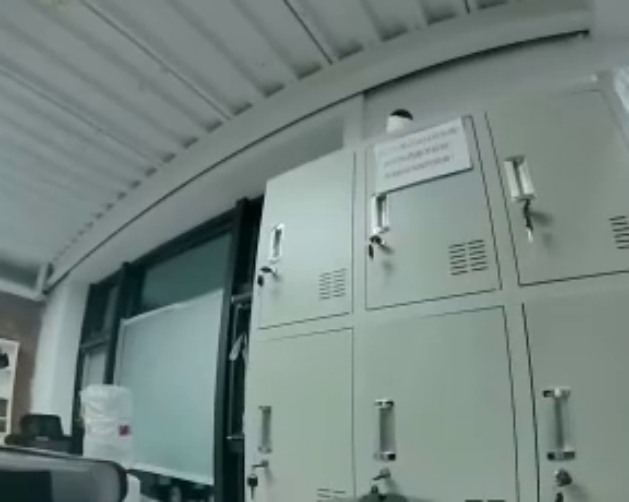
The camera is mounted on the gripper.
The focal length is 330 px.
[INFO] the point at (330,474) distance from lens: 533 mm
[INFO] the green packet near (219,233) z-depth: not found
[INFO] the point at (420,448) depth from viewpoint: 461 mm
